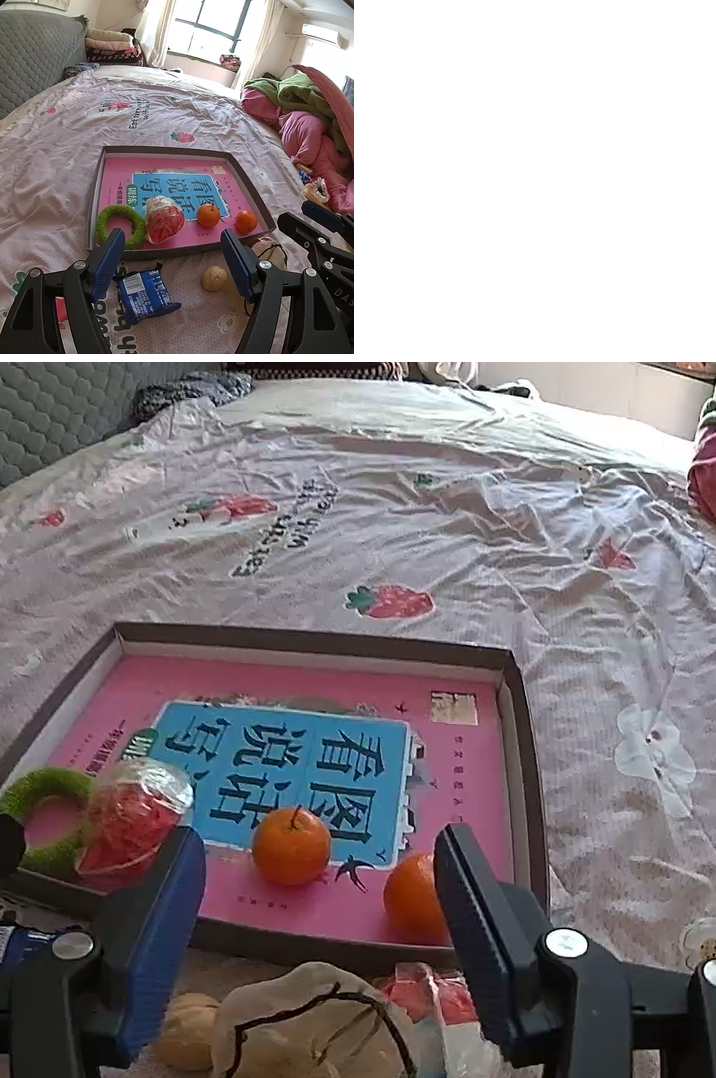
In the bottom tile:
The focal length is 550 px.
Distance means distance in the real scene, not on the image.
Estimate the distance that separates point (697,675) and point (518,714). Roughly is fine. 8 in
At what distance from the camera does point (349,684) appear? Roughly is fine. 15 in
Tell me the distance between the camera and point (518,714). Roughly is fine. 13 in
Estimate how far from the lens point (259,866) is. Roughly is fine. 10 in
